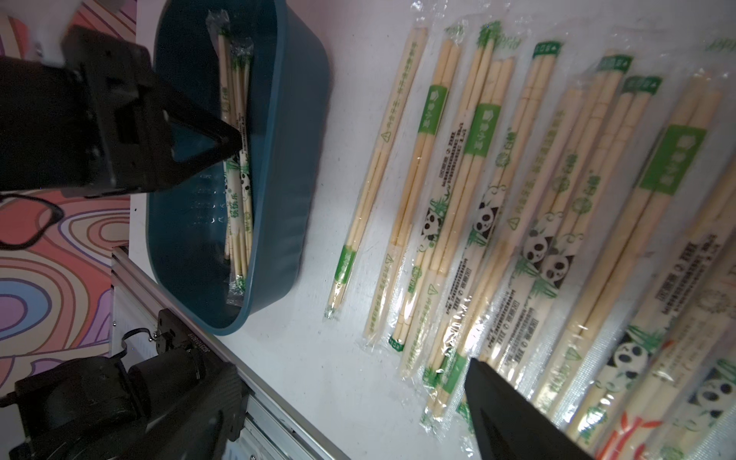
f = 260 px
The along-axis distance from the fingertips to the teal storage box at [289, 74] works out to 0.125 meters.
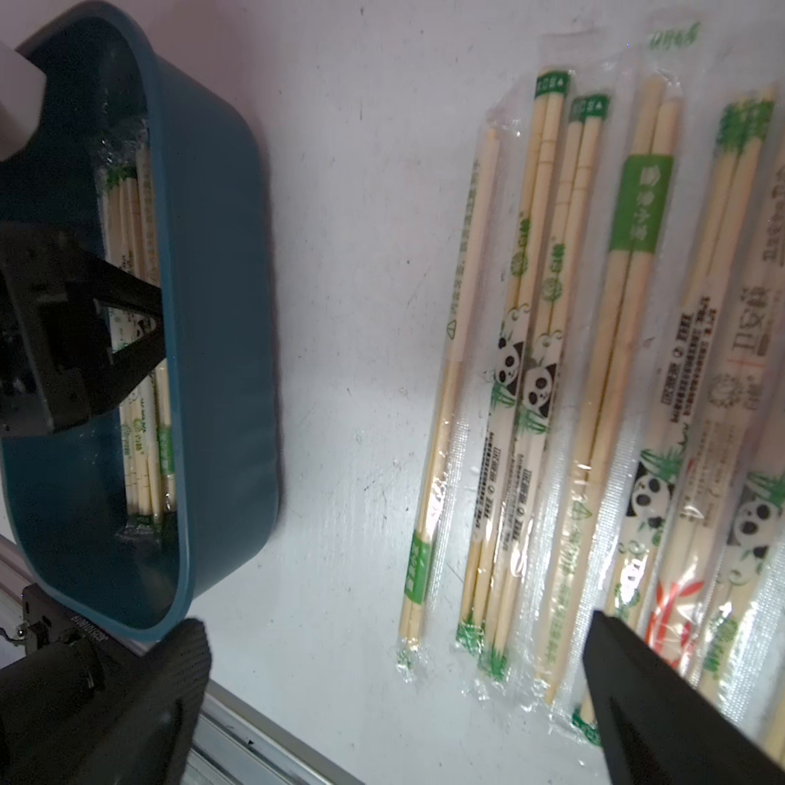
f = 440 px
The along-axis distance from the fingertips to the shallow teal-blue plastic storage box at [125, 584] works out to 0.103 meters.
